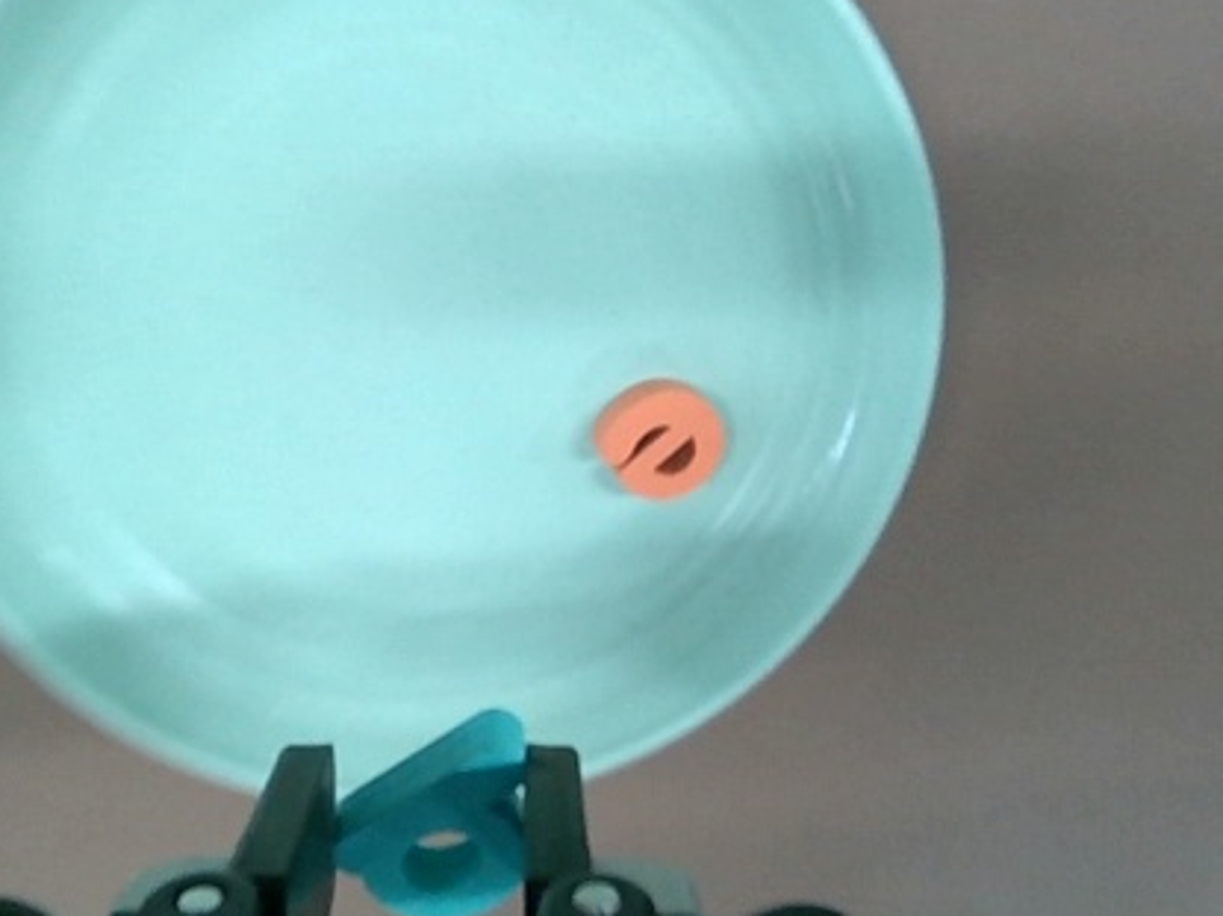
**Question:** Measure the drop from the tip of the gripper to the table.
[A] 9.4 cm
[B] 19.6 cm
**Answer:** [A]

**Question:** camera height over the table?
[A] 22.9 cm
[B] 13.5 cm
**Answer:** [A]

